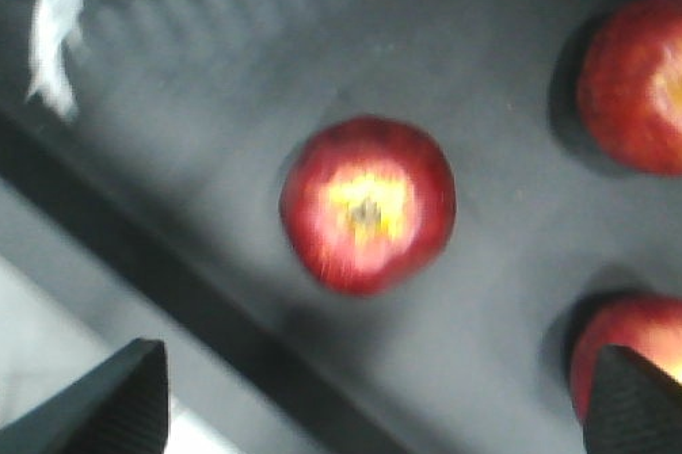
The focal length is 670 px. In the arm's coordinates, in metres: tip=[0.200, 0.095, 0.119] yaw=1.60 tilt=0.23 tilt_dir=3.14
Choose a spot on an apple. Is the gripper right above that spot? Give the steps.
Apple: at (675, 81)
Where the gripper would land: (380, 250)
Offset right in the image ~ 0.113 m
Offset up in the image ~ 0.067 m
Image right, in the arm's axes = (cos(yaw), sin(yaw)) = (cos(1.60), sin(1.60)) = (-0.029, 1.000)
Image up, in the arm's axes = (-sin(yaw), cos(yaw)) = (-1.000, -0.029)
Move = offset right * image right + offset up * image up = 0.113 * (-0.029, 1.000) + 0.067 * (-1.000, -0.029) = (-0.070, 0.111) m
Goal = tip + move = (0.200, 0.095) + (-0.070, 0.111) = (0.130, 0.206) m
Distance to move = sqrt((-0.070)**2 + 0.111**2) = 0.131 m
Lined up (within 0.02 m)? 0.131 >= 0.02, so no
